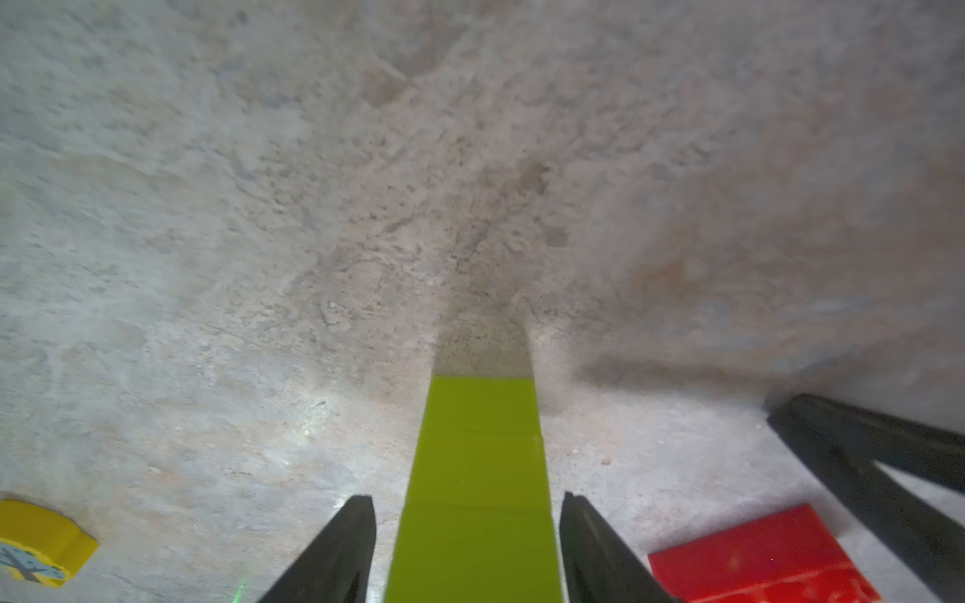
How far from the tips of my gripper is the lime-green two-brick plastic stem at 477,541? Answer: about 2.9 cm
